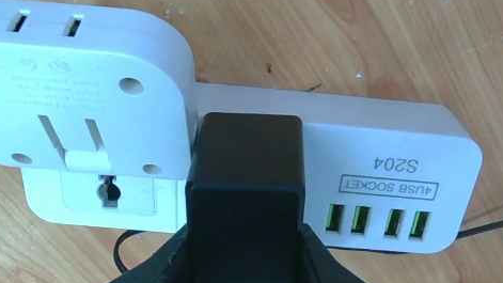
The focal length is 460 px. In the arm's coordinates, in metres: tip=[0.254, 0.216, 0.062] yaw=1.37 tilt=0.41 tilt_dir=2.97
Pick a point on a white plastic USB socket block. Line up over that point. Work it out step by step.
White plastic USB socket block: pixel (391, 150)
Where the gripper would land: (247, 231)
Gap right in the picture: about 0.048 m
Gap up in the picture: about 0.022 m
Picture right, in the arm's axes = (cos(yaw), sin(yaw)) = (cos(1.37), sin(1.37)) = (0.199, 0.980)
Picture up, in the arm's axes = (-sin(yaw), cos(yaw)) = (-0.980, 0.199)
Move = gap right * picture right + gap up * picture up = 0.048 * (0.199, 0.980) + 0.022 * (-0.980, 0.199) = (-0.012, 0.051) m
New position = tip + move = (0.254, 0.216) + (-0.012, 0.051) = (0.242, 0.267) m
Length of the move = sqrt((-0.012)^2 + 0.051^2) = 0.052 m
Lined up already (within 0.02 m)? 0.052 >= 0.02, so no
